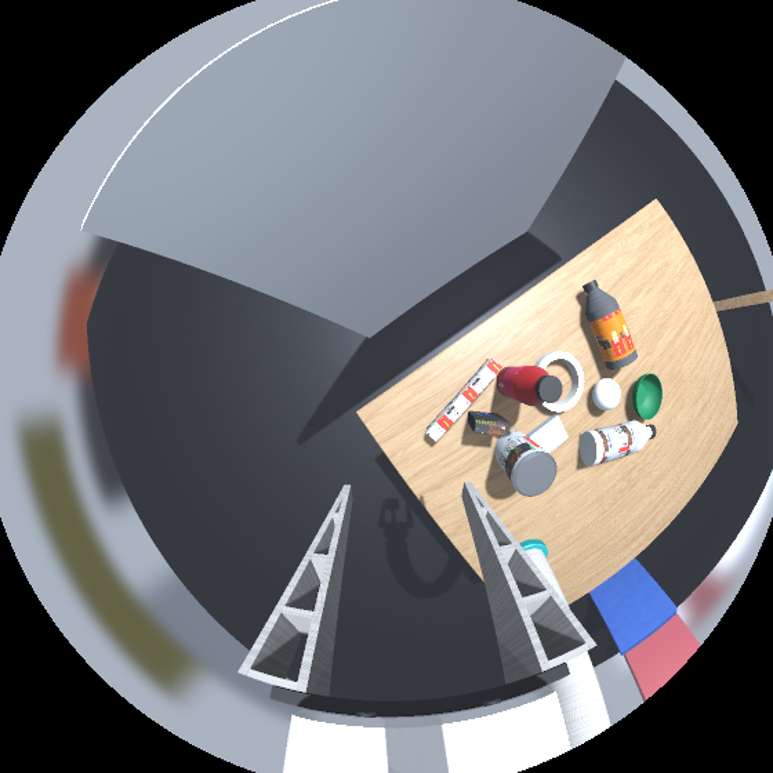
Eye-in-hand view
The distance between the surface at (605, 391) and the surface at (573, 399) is 2.4in.
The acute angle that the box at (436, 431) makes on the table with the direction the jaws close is 48 deg.
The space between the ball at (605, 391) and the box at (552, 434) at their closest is 3.0in.
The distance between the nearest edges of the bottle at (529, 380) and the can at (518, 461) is 2.3in.
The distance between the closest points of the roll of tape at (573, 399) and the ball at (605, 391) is 1.0in.
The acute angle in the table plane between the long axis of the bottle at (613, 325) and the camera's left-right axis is 63 deg.
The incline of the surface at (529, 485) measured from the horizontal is 0 deg.
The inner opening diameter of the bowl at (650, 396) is 3.4in.
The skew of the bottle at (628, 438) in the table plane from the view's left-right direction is 7 deg.
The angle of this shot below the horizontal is 78 deg.
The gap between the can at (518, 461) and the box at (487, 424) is 0.9in.
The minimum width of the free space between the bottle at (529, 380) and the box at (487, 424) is 1.2in.
